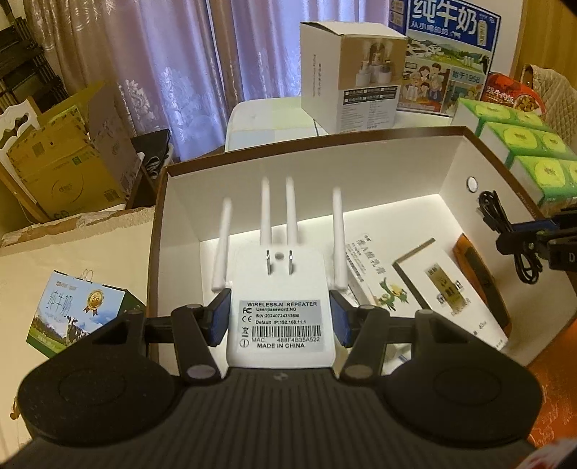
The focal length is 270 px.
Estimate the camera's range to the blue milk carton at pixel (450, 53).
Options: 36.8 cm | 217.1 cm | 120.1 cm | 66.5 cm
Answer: 36.8 cm
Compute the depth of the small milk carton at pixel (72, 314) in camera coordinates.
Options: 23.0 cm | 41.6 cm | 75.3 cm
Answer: 41.6 cm
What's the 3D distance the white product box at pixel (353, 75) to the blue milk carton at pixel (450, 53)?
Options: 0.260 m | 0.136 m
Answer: 0.260 m
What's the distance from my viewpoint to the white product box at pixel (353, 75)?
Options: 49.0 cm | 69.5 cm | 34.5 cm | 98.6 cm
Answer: 34.5 cm
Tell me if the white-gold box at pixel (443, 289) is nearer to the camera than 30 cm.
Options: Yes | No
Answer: Yes
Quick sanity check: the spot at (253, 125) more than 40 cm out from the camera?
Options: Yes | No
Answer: Yes
